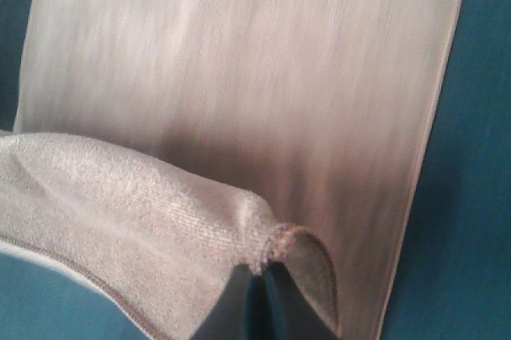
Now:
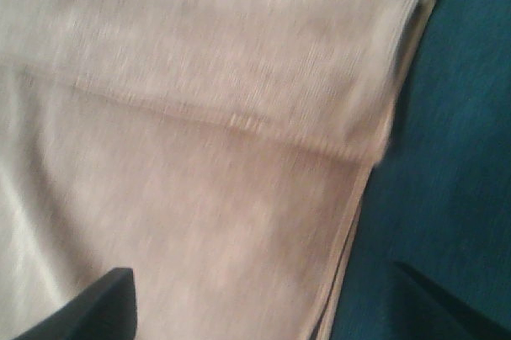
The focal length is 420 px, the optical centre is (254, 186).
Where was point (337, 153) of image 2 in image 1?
out of view
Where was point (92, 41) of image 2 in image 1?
out of view
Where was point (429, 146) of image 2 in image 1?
out of view
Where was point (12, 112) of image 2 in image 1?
out of view
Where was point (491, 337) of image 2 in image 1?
on the gripper
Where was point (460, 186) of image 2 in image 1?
out of view
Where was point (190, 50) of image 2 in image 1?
out of view
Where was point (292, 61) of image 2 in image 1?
out of view
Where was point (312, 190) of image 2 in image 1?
out of view
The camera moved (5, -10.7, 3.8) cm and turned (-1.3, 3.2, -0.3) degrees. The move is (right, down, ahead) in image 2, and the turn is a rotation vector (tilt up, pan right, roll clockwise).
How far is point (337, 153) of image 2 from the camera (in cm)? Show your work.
Same point in image 1: out of view, so can't triangulate
Depth by eye ≈ 17.7 cm
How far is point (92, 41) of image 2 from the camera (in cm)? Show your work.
Same point in image 1: out of view, so can't triangulate
Depth by eye ≈ 22.9 cm
